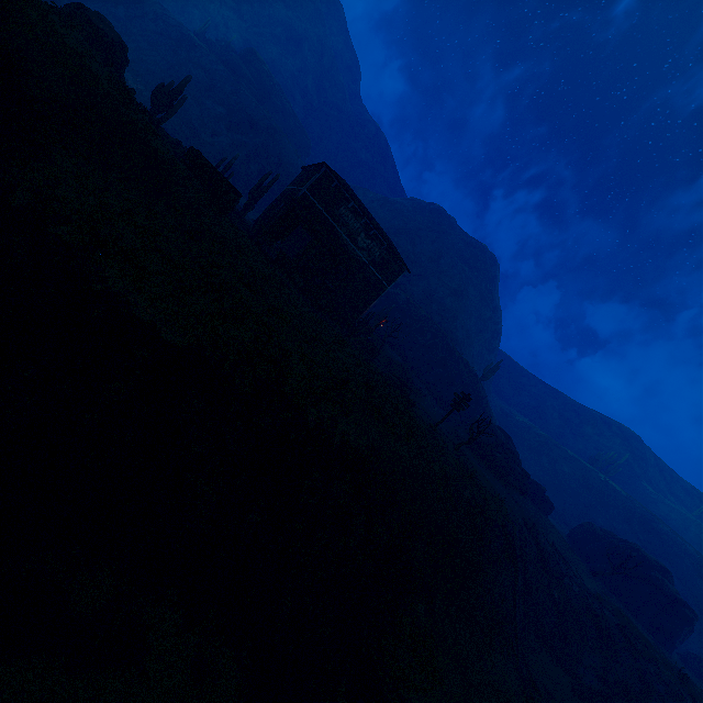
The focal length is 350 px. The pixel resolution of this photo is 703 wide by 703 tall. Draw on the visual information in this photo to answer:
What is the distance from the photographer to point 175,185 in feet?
53.0

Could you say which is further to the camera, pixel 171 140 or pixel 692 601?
pixel 692 601

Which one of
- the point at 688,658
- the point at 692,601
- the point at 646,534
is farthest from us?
the point at 646,534

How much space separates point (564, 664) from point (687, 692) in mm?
8675

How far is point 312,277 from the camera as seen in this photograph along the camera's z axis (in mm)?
25594

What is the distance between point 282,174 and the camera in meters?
50.5

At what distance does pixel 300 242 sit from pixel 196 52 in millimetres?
37627

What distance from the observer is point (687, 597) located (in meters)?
44.2

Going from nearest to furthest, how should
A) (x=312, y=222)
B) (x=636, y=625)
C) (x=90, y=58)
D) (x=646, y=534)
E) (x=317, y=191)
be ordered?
(x=90, y=58), (x=312, y=222), (x=317, y=191), (x=636, y=625), (x=646, y=534)

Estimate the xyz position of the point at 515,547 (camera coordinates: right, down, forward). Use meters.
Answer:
(10.07, 12.03, 21.56)

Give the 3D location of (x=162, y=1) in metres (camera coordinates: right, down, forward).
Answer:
(-33.84, -62.49, 62.78)

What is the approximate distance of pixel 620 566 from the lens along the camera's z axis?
3020cm

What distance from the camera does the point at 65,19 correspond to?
13.7 meters

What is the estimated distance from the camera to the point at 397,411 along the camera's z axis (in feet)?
59.8

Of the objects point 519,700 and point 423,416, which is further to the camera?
point 423,416

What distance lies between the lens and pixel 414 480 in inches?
638

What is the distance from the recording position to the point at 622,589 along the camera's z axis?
32406 millimetres

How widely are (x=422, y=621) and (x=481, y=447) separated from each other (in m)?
22.8

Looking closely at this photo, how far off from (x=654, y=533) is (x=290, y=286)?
62839 mm

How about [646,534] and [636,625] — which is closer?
[636,625]

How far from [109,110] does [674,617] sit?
52.6 m

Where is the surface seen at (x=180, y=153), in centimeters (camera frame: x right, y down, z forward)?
(-1124, -1305, 2314)

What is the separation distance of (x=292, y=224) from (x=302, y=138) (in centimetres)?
5042
